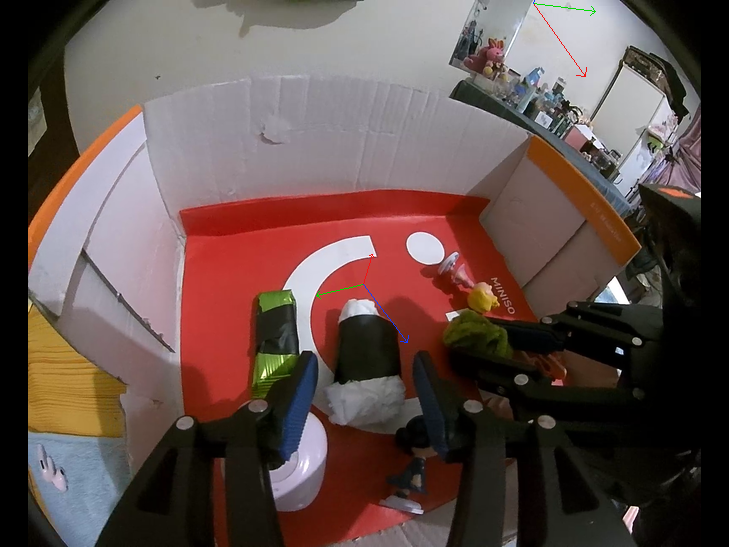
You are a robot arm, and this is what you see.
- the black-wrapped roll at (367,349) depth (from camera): 12.4 cm
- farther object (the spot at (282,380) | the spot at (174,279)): the spot at (174,279)
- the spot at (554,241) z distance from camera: 16.2 cm
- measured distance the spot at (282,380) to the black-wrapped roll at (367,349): 4.5 cm
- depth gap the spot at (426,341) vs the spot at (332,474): 5.3 cm
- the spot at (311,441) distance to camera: 9.2 cm
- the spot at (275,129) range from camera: 11.8 cm
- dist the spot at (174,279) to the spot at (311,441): 12.7 cm
